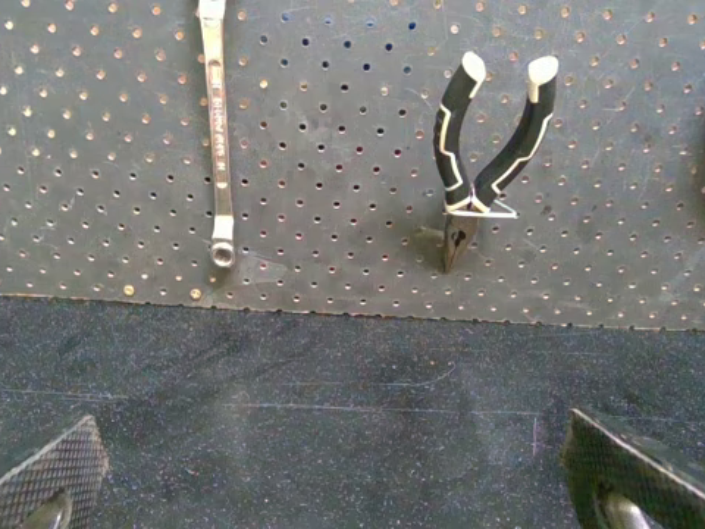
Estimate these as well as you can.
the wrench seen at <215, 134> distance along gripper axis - 25 cm
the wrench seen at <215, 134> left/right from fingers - left 9 cm
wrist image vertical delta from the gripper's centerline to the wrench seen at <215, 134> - up 1 cm
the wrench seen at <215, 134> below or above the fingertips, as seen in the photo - above
